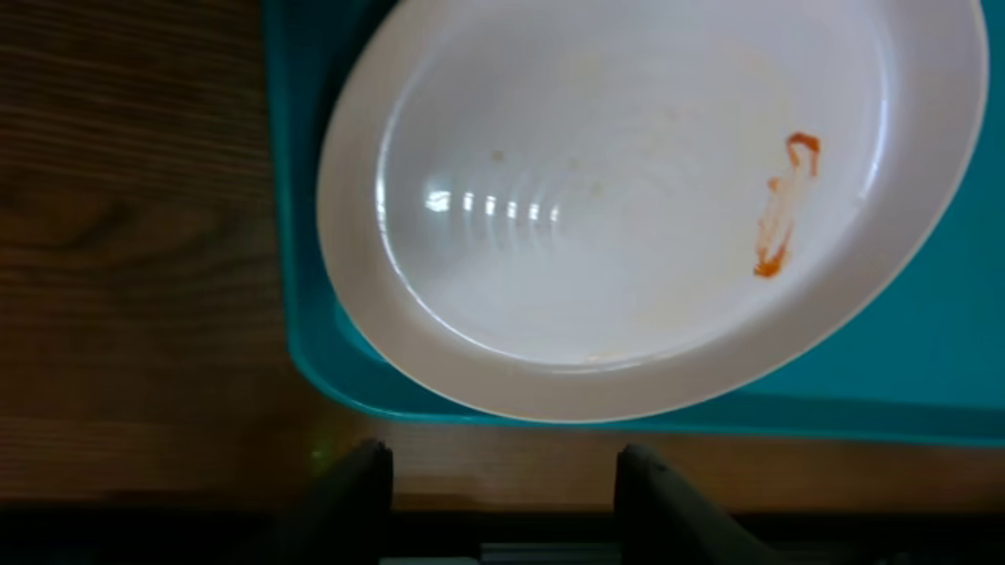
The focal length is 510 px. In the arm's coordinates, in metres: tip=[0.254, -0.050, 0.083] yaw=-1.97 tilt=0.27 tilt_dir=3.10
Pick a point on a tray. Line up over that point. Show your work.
Tray: at (942, 353)
Going straight down, the gripper lands at: (476, 211)
Offset right in the image ~ 0.223 m
Offset up in the image ~ -0.096 m
Image right, in the arm's axes = (cos(yaw), sin(yaw)) = (cos(-1.97), sin(-1.97)) = (-0.389, -0.921)
Image up, in the arm's axes = (-sin(yaw), cos(yaw)) = (0.921, -0.389)
Move = offset right * image right + offset up * image up = 0.223 * (-0.389, -0.921) + (-0.096) * (0.921, -0.389) = (-0.175, -0.168) m
New position = tip + move = (0.254, -0.050) + (-0.175, -0.168) = (0.079, -0.218) m
Distance to move = sqrt((-0.175)**2 + (-0.168)**2) = 0.243 m
Lined up already (within 0.02 m)? 0.243 >= 0.02, so no
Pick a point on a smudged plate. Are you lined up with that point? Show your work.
Smudged plate: at (628, 189)
Going straight down, the gripper lands at: (476, 211)
Offset right in the image ~ 0.048 m
Offset up in the image ~ 0.005 m
Image right, in the arm's axes = (cos(yaw), sin(yaw)) = (cos(-1.97), sin(-1.97)) = (-0.389, -0.921)
Image up, in the arm's axes = (-sin(yaw), cos(yaw)) = (0.921, -0.389)
Move = offset right * image right + offset up * image up = 0.048 * (-0.389, -0.921) + 0.005 * (0.921, -0.389) = (-0.014, -0.046) m
New position = tip + move = (0.254, -0.050) + (-0.014, -0.046) = (0.240, -0.096) m
Distance to move = sqrt((-0.014)**2 + (-0.046)**2) = 0.048 m
Lined up (within 0.02 m)? 0.048 >= 0.02, so no
